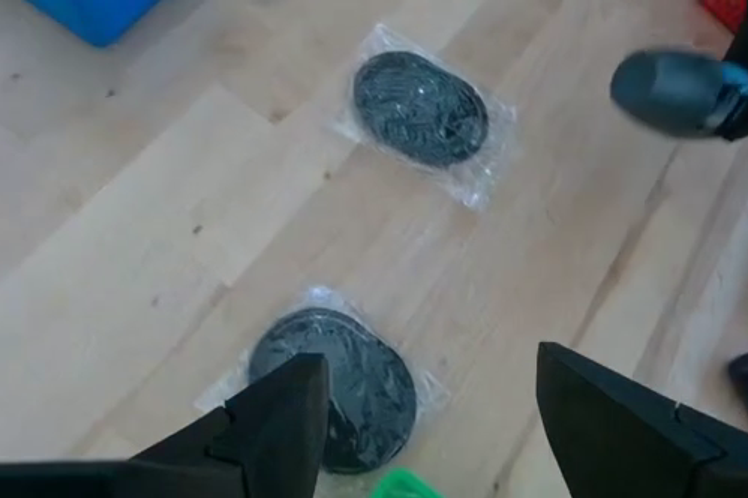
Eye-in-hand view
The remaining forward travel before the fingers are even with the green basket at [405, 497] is 8 centimetres.
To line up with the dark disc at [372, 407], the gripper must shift left.
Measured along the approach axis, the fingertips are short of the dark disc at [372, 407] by 13 centimetres.
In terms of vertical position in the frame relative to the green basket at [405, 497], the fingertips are further up.
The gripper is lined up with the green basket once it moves 0 centimetres left and 11 centimetres down.
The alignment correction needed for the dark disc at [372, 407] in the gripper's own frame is 2 centimetres left and 10 centimetres down.
